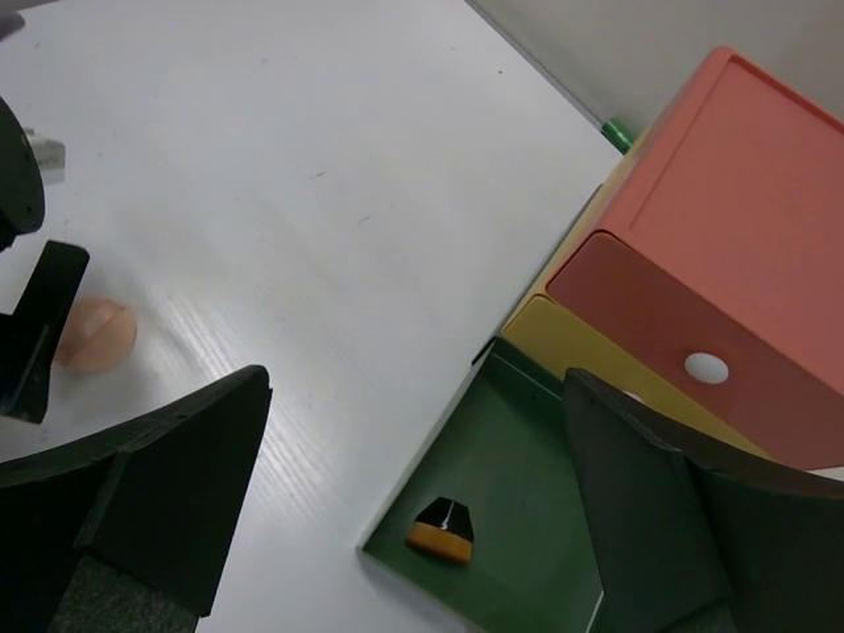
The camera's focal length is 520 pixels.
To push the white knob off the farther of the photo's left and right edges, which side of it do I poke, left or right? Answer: Right.
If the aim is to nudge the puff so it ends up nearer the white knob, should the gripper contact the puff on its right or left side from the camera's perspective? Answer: Left.
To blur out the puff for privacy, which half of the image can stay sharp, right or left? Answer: Right.
